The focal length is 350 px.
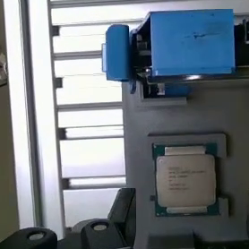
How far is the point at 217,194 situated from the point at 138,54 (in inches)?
6.94

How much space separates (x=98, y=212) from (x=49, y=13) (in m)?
0.158

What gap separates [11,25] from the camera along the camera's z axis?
27.6 cm

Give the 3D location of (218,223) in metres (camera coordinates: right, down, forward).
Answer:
(0.071, 0.075, 0.265)

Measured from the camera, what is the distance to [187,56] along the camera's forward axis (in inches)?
4.14

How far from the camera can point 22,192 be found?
0.951ft

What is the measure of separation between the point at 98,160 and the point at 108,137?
0.020 m

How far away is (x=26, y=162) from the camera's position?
287mm

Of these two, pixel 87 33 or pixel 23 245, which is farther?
pixel 87 33

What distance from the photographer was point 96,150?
28.1 centimetres

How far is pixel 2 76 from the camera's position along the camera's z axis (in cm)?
78.6

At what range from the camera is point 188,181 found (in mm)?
251

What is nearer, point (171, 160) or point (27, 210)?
point (171, 160)

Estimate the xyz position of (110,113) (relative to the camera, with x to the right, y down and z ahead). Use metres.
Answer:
(-0.010, -0.009, 0.276)

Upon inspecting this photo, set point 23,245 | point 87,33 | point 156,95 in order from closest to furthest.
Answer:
point 23,245
point 156,95
point 87,33

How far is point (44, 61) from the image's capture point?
0.278 metres

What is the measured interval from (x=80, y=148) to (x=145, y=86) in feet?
0.276
